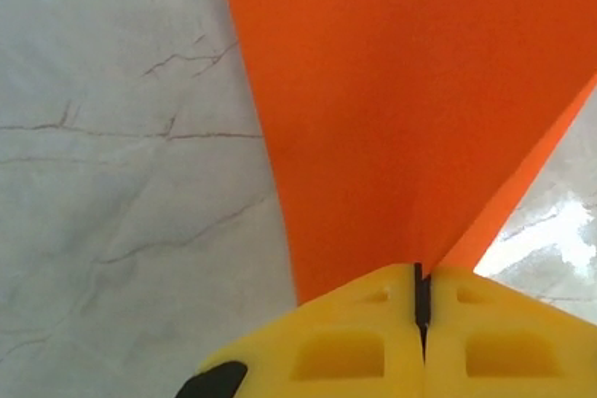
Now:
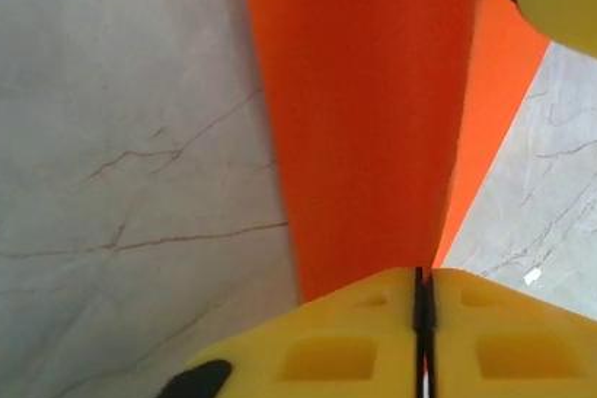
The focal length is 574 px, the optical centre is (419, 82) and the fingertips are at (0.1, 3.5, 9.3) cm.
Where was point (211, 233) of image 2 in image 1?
[252, 133]
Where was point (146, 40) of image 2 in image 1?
out of view
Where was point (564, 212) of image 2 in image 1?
out of view
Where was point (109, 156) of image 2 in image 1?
[160, 58]
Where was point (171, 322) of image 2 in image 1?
[220, 208]
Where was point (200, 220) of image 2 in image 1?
[241, 120]
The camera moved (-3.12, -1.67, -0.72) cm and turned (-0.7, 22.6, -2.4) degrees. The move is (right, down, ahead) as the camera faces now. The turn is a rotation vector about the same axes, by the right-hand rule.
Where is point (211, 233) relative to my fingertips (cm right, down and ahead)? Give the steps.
Match in image 1: (252, 133)
Lens distortion: small
Corrected for the turn = (252, 133) rotated by (0.7, -22.6, 2.4) degrees = (-45, 123)
Disparity in x = -45 - 211 = -256 px
Pixels from centre = -45 - 419 = -464 px
Depth = (focal length · move right - pixels from centre · move ahead) / disparity = (574 · (-3.12) - (-464) · (-0.72)) / (-256) = (-1790.88 - 334.08) / (-256) = -2124.96 / (-256) = 8.3 cm
Right of the camera = (x - centre x) · depth / focal length = (211 - 419) · 8.3 / 574 = -3.0 cm
Down from the camera = (y - centre y) · depth / focal length = (233 - 82) · 8.3 / 574 = 2.2 cm
Offset = (right, down, depth) - fingertips = (-3.0, 2.2, 8.3) - (0.1, 3.5, 9.3) = (-3.1, -1.3, -1.0) cm
Would closing now pinch that exact spot? maybe
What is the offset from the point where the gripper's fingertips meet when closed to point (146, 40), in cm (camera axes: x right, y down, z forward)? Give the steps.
Match in image 1: out of view, so can't triangulate
Depth ≈ 7.5 cm
Right of the camera = (x - centre x) · depth / focal length = (146 - 419) · 7.5 / 574 = -3.6 cm
Down from the camera = (y - centre y) · depth / focal length = (40 - 82) · 7.5 / 574 = -0.5 cm
Offset = (right, down, depth) - fingertips = (-3.6, -0.5, 7.5) - (0.1, 3.5, 9.3) = (-3.7, -4.0, -1.8) cm
Would closing now pinch that exact spot? no
